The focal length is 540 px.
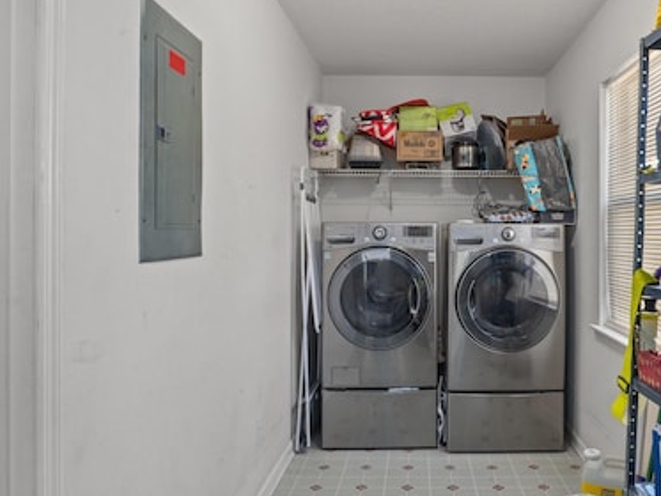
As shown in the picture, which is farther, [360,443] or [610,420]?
[360,443]

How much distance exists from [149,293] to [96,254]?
0.89ft

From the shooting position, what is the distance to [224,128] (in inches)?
85.8

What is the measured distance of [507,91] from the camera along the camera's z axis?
13.2 ft

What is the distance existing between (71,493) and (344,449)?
225cm

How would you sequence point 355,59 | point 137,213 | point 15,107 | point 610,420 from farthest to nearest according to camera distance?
point 355,59
point 610,420
point 137,213
point 15,107

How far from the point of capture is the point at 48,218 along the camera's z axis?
1204 mm

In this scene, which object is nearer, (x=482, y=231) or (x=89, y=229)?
(x=89, y=229)

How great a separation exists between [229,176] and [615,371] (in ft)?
6.54

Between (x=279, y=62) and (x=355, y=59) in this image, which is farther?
(x=355, y=59)

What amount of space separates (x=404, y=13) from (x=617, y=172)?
1.43m

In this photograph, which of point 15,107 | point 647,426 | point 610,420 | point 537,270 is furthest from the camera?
point 537,270

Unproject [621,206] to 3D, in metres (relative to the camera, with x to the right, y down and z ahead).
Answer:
(1.47, -0.21, 2.54)

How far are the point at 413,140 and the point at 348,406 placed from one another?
181 centimetres

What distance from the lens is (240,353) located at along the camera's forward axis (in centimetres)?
238

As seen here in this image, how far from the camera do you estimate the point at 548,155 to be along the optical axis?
3176 millimetres

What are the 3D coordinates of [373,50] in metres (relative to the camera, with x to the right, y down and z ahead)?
(0.30, -1.32, 3.59)

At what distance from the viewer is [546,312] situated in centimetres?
309

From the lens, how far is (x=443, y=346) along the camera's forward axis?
134 inches

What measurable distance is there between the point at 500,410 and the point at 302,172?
74.5 inches

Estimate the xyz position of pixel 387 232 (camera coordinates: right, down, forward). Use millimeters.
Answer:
(357, -94, 3289)

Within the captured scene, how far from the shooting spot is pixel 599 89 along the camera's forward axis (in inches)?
106

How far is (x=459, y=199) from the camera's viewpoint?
159 inches
